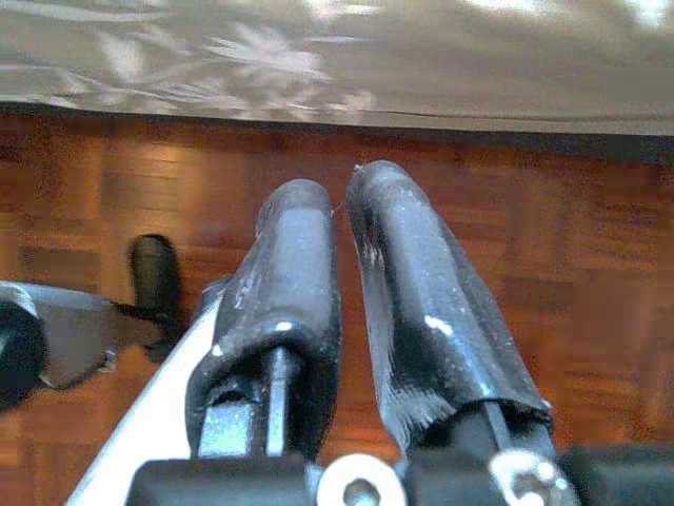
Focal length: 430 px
1. Depth reading at point (639,427), in cm? Number only.
75.8
2. Depth reading at point (27,439), in cm? Number only.
73.2
3. Depth reading at point (41,336), in cm? Number only.
36.7
4. Depth reading at point (313,482), in cm? Number only.
5.2
5. Depth reading at point (333,22), in cm? Number only.
31.1
6. Depth reading at point (591,481), in cm? Number only.
5.3
7. Depth of point (339,62) from the viewer, in cm? Number only.
35.1
8. How far is point (313,482) located from point (333,22), in cm? Number only.
32.6
